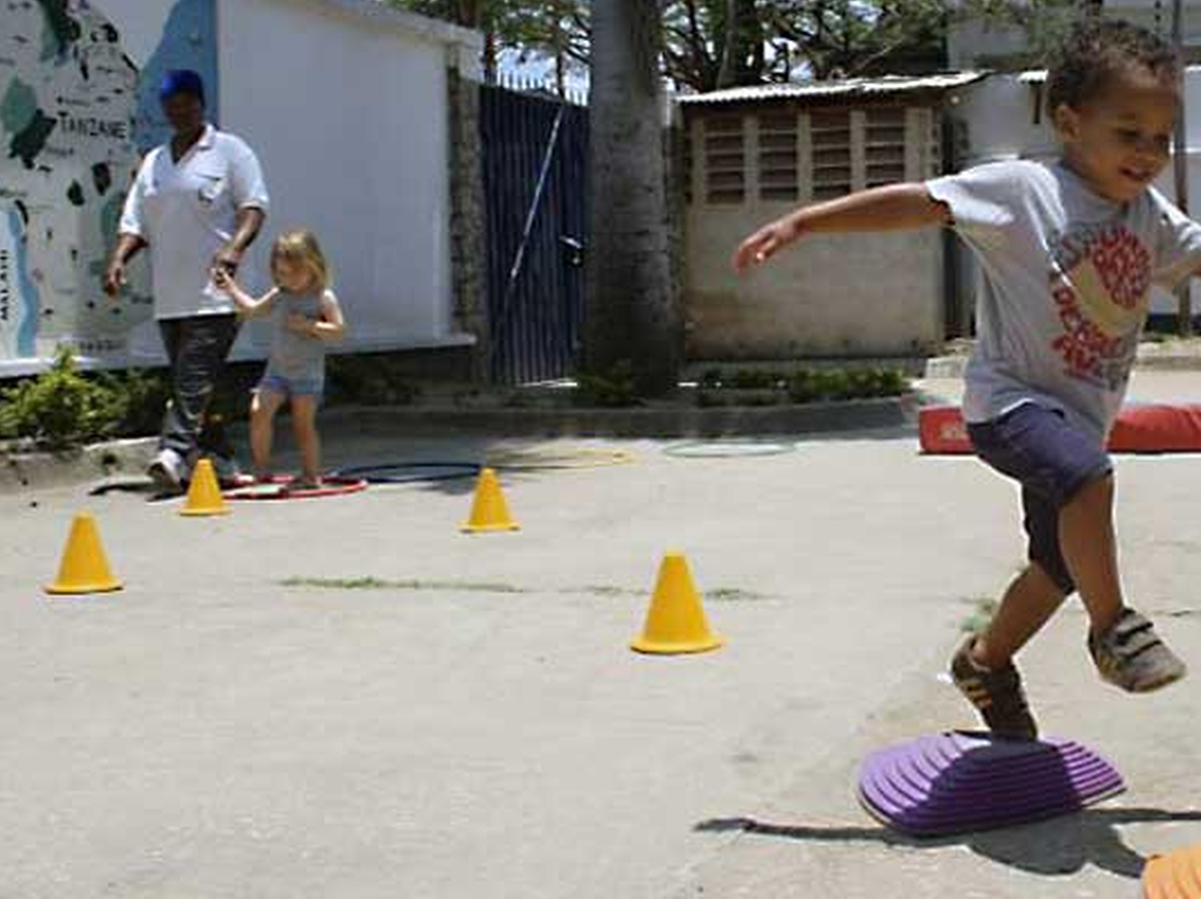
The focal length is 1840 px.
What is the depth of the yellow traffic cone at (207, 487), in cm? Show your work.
Edges: (203, 458), (203, 517)
Actual span ≈ 27.4 cm
Span in pixels = 517 - 458 = 59 px
Distance from the camera = focal length · actual span / span in pixels = 1840 · 27.4 / 59 = 854.5 cm
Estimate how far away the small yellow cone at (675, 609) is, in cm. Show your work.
Edges: (674, 549), (674, 655)
Actual span ≈ 30.7 cm
Span in pixels = 655 - 549 = 106 px
Distance from the camera = focal length · actual span / span in pixels = 1840 · 30.7 / 106 = 532.9 cm
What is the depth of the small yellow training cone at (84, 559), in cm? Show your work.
Edges: (84, 512), (84, 594)
Actual span ≈ 28.8 cm
Span in pixels = 594 - 512 = 82 px
Distance from the camera = focal length · actual span / span in pixels = 1840 · 28.8 / 82 = 646.2 cm
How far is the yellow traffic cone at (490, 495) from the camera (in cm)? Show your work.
Edges: (490, 466), (490, 532)
Actual span ≈ 28.3 cm
Span in pixels = 532 - 466 = 66 px
Distance from the camera = focal length · actual span / span in pixels = 1840 · 28.3 / 66 = 789.0 cm
